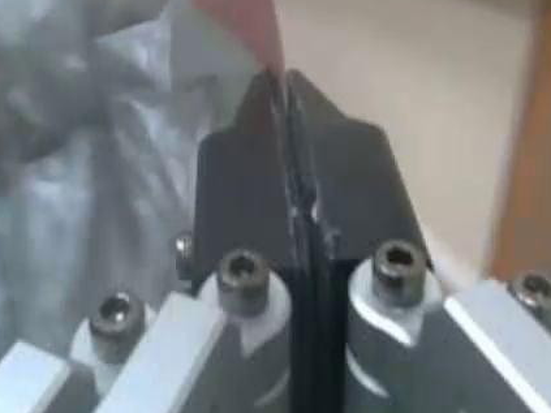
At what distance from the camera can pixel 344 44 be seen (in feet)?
1.186

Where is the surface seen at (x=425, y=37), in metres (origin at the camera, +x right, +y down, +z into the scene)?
(0.076, -0.066, 0.325)

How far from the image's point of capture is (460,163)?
13.09 inches

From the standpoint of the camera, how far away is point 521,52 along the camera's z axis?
0.293 meters

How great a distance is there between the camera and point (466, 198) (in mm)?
336

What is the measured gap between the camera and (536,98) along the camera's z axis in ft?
0.967

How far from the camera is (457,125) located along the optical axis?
327 mm

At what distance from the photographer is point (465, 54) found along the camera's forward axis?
312 millimetres

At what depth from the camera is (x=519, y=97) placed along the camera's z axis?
0.982ft

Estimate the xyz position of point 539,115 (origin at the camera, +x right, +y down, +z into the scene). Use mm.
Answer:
(120, -32, 297)

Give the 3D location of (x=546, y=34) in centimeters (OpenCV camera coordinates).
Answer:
(11.9, -5.8, 28.3)

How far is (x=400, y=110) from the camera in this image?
1.142 feet

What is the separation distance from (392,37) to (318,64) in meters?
0.054

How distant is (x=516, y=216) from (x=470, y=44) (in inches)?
2.60
